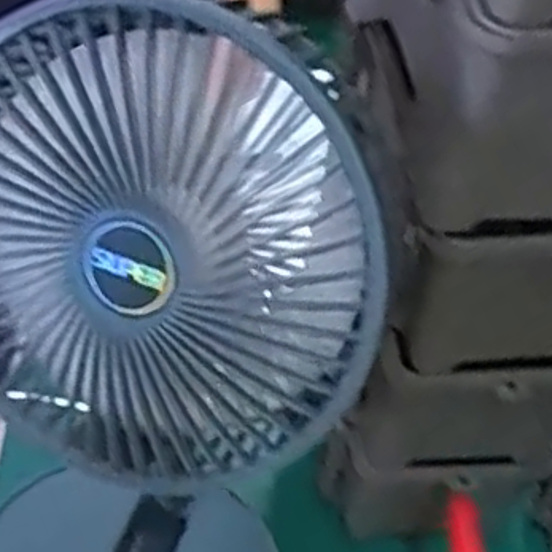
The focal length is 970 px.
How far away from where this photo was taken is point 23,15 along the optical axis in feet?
0.978

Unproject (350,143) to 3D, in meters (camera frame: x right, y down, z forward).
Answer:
(0.021, -0.036, 0.288)

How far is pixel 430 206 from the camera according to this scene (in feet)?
1.103

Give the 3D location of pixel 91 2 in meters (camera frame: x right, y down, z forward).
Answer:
(-0.054, -0.078, 0.294)

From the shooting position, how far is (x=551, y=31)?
285 millimetres

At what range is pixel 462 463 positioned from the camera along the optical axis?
45.9cm

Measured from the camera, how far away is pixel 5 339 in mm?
336

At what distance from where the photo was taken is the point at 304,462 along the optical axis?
1.674ft

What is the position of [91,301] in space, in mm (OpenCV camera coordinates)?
(-62, 9, 323)

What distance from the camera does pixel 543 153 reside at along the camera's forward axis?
316 mm

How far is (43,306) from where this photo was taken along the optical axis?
1.078 feet

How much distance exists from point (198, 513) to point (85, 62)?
0.254 meters

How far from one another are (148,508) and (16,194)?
0.738 feet

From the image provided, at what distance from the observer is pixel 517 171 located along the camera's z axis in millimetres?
320
